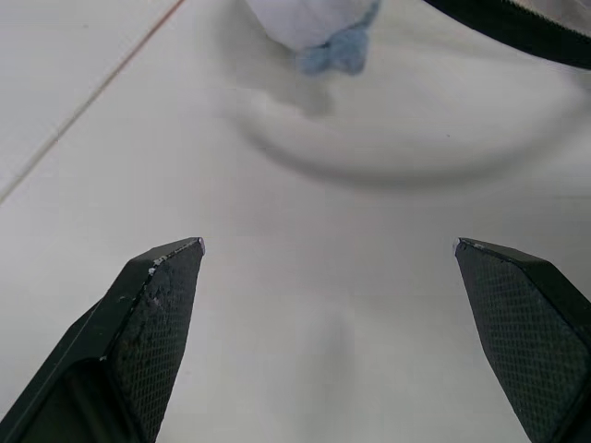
point column 264, row 90 range from camera: 205 mm
Euclidean distance point column 174, row 326 to point column 558, row 381: 73 mm
more remote of point column 102, row 112 and point column 174, row 326: point column 102, row 112
est. distance point column 177, row 348 to point column 351, row 319: 89 mm
point column 558, row 381 depth value: 62 mm
point column 288, row 154 depth value: 190 mm
farther item, point column 177, row 348 vs point column 351, row 319: point column 351, row 319
